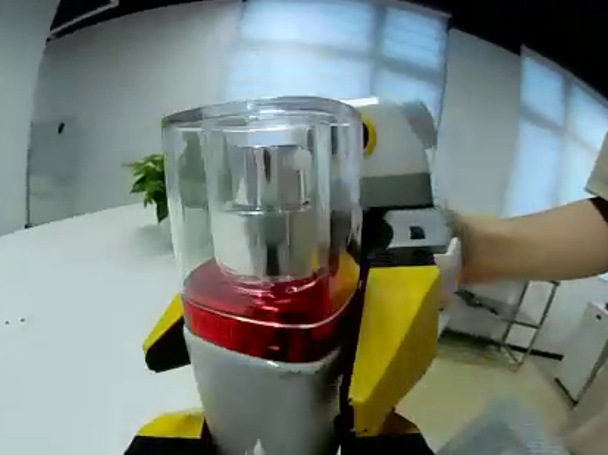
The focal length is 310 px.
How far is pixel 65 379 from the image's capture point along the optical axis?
272mm

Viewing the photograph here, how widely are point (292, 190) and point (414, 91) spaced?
236.2cm

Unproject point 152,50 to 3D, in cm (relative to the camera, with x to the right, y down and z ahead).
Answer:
(-122.7, -159.9, 213.9)

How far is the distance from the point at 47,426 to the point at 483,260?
1.480 feet

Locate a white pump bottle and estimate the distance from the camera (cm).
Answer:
(269, 408), 6.2 cm

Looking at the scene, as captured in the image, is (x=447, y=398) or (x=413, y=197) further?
(x=447, y=398)

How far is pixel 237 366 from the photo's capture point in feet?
0.20

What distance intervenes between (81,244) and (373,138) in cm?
90.4

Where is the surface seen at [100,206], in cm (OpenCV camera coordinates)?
(-182.2, -26.0, 238.4)

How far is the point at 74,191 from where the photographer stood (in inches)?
93.62

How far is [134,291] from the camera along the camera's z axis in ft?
1.82

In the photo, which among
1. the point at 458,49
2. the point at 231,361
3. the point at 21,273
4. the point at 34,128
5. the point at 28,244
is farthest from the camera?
the point at 34,128

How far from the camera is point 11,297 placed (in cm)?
39.1

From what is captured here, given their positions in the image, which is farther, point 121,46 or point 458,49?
point 121,46

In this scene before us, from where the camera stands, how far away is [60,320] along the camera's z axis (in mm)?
386

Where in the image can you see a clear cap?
(260,188)

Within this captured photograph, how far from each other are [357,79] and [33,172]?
3.28 m

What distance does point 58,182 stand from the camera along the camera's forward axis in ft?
7.79

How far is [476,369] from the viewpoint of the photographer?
5.965ft

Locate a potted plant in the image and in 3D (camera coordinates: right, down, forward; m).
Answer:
[154, 182], at (-0.427, -0.143, 0.827)
